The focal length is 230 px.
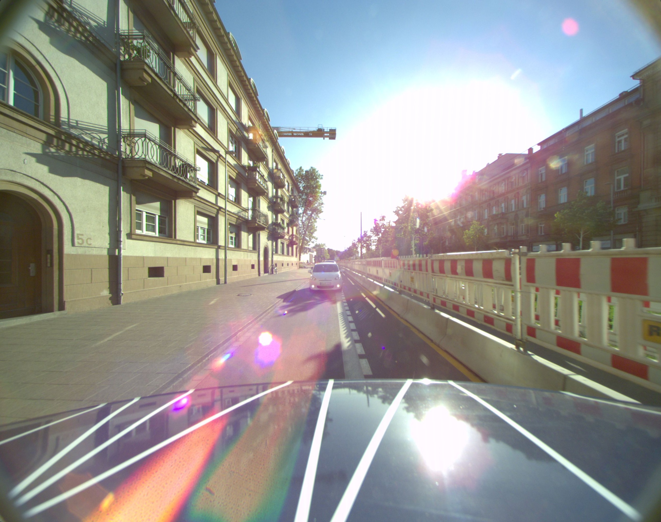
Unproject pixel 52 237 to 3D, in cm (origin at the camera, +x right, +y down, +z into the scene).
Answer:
(-696, -65, 578)

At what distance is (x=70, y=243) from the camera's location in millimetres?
6179

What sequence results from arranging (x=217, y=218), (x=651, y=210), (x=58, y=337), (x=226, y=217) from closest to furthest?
(x=58, y=337)
(x=217, y=218)
(x=226, y=217)
(x=651, y=210)

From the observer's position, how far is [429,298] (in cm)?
463

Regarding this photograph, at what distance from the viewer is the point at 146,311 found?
7.22 m

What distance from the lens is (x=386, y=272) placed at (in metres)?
8.44

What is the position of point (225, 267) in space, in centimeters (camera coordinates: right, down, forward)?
(-652, 26, 1418)

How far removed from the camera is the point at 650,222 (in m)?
21.0

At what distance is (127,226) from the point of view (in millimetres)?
7825

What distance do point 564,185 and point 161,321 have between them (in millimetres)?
42272

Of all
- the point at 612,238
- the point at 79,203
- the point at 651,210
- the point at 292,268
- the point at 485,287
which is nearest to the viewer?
the point at 485,287

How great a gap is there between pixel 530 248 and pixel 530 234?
2.09 m

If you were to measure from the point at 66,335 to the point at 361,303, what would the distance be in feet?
25.7

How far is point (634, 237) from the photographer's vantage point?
22132mm

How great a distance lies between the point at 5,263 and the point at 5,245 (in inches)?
15.6

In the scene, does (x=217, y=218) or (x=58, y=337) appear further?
(x=217, y=218)

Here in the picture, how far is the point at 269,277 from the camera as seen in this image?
70.3ft

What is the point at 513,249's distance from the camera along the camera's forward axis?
37.9 meters

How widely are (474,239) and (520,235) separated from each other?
18.8 metres

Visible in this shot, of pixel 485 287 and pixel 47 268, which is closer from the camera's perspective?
pixel 485 287

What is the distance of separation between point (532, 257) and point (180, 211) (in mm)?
42964

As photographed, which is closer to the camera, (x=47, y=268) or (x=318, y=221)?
(x=47, y=268)

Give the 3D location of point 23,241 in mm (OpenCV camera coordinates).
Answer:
(-7262, -523, 5462)
